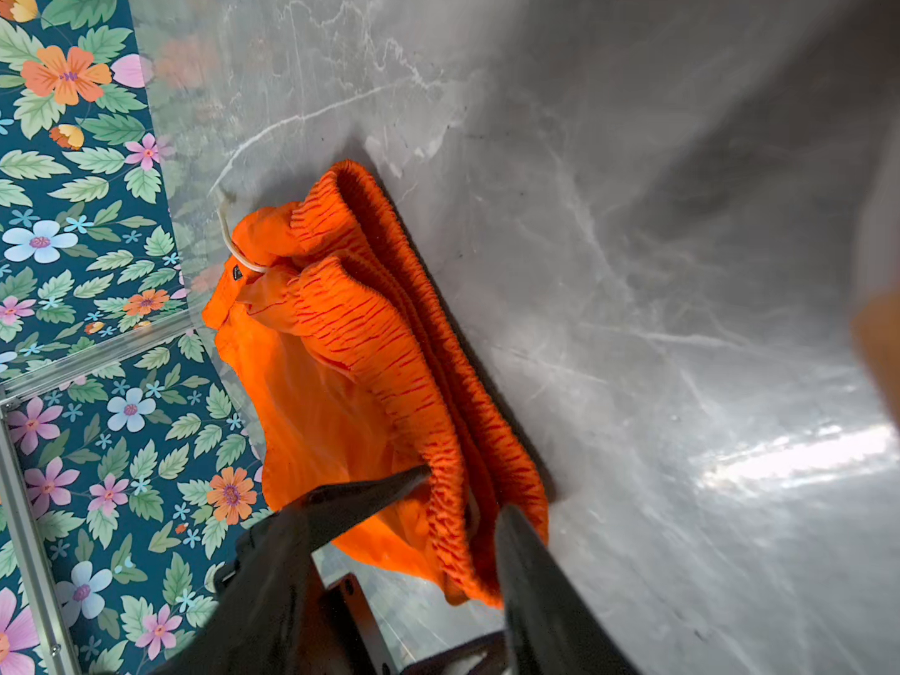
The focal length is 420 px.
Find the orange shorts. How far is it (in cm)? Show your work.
Location: (337, 342)
Endpoints: (252, 214), (464, 599)
Size in pixels = √((464 − 252)² + (599 − 214)²) = 440 px
Physical size ≈ 22.0 cm
Depth = focal length × physical size / size in pixels = 420 × 22.0 / 440 = 21.0 cm
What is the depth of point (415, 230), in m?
0.18
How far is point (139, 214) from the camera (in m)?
0.70
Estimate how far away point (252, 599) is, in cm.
6.9
